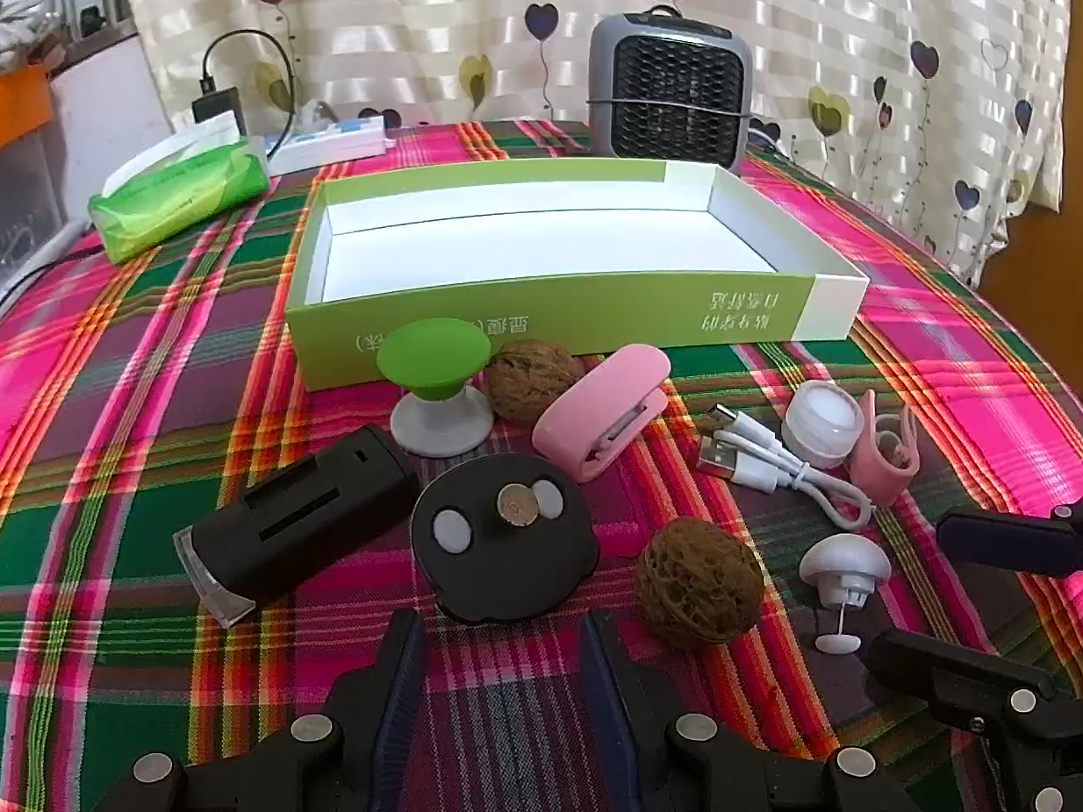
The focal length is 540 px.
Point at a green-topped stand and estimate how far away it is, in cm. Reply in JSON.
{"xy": [430, 357], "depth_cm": 15.0}
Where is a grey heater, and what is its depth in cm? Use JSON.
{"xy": [669, 80], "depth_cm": 27.8}
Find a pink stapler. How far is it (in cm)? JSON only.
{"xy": [586, 428], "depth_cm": 14.5}
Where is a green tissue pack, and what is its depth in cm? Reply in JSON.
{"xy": [167, 198], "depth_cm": 29.2}
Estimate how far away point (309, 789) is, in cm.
6.5
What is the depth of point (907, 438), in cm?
14.8
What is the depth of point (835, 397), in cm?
15.9
